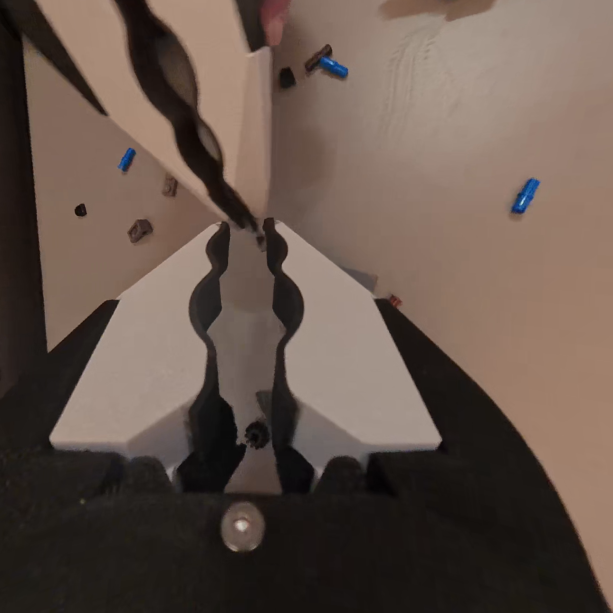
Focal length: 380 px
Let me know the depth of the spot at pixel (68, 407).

The spot at pixel (68, 407) appears at a camera distance of 65 mm.

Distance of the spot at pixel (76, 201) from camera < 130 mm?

No

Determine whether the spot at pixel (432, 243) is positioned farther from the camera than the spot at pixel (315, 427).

Yes

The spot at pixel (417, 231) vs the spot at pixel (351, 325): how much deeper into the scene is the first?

The spot at pixel (417, 231) sits deeper in the scene than the spot at pixel (351, 325), by 103 mm.

